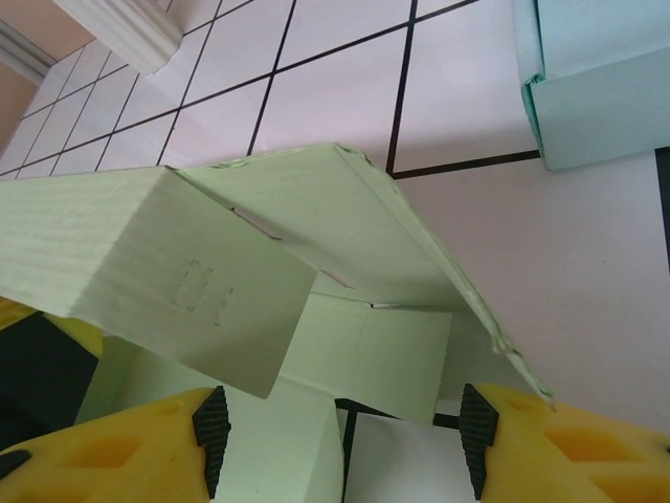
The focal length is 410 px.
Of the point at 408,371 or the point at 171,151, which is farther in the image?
the point at 171,151

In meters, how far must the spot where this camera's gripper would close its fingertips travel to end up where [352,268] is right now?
0.046

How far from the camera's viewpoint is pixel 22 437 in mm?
175

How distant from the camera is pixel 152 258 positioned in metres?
0.087

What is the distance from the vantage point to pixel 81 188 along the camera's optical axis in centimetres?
10.6

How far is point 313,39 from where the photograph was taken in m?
0.270

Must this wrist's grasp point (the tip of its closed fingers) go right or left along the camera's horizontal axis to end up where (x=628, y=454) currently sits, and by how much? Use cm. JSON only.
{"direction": "right", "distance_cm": 4.2}

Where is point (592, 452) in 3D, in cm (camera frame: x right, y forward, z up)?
(4.4, 6.9, -3.3)

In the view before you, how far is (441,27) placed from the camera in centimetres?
21.2

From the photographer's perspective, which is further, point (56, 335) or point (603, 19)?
point (56, 335)

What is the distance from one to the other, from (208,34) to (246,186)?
0.338 metres

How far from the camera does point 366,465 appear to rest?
144 mm

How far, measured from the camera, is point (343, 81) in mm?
235

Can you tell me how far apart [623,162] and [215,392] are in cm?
14.6

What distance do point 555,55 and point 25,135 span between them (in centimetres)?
64.1

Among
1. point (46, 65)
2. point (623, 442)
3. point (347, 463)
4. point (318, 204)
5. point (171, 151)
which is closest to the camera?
point (623, 442)

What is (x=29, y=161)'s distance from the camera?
1.590 ft

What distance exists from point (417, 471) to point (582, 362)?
6.2 cm

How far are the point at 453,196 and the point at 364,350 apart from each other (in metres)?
0.072

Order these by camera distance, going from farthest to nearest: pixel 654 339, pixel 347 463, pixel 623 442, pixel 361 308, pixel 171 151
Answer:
pixel 171 151 > pixel 361 308 > pixel 347 463 > pixel 654 339 > pixel 623 442

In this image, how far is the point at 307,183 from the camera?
81 mm

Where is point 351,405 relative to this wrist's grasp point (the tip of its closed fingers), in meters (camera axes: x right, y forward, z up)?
(0.004, 0.063, -0.022)

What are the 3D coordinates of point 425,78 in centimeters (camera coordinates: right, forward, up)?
(4.5, 20.3, 8.8)

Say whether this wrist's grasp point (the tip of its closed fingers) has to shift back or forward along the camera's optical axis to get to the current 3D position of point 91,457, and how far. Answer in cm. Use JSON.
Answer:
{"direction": "back", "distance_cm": 2.5}

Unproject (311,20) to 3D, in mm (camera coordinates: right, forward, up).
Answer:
(-16, 281, 161)

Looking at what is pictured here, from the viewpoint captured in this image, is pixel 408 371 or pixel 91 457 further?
pixel 408 371

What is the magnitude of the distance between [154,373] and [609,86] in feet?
0.762
